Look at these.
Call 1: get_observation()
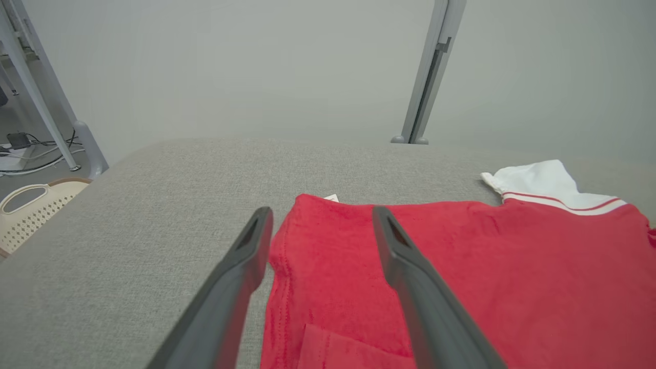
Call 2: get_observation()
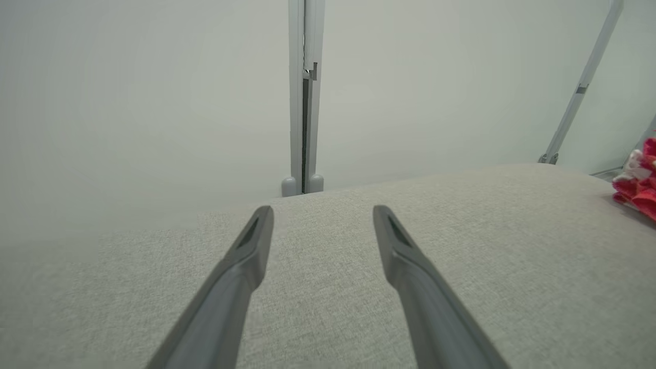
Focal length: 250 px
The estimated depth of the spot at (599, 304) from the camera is 18.3 cm.
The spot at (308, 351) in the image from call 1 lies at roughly 15.8 cm from the camera.
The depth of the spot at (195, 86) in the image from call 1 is 67.0 cm.
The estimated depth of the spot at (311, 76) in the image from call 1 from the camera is 65.7 cm.
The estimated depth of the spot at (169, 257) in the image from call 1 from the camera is 21.9 cm.
